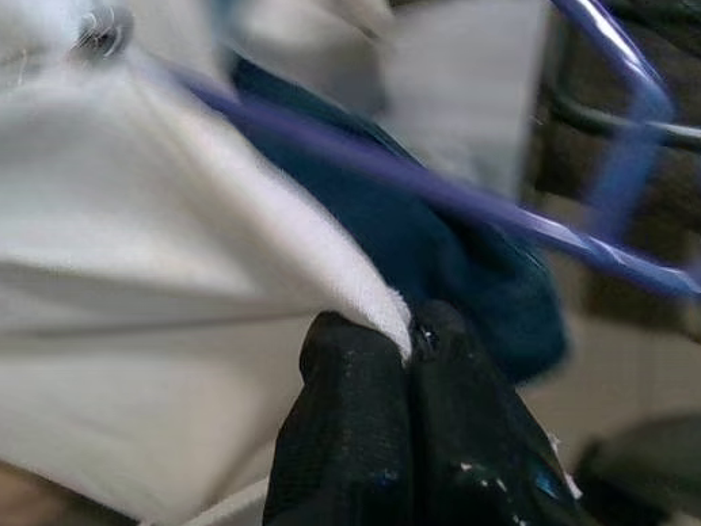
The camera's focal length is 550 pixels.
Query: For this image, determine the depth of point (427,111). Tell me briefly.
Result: It's roughly 28.2 centimeters from the lens.
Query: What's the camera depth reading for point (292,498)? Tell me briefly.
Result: 5.9 centimeters.
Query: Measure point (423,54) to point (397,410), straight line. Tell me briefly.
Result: About 26.9 centimeters apart.
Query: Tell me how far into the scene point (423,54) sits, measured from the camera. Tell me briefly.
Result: It's 30.0 centimeters away.
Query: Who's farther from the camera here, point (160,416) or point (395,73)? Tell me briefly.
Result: Point (395,73) is the farther one.
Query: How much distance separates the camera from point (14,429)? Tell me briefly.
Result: Its depth is about 14.2 centimeters.
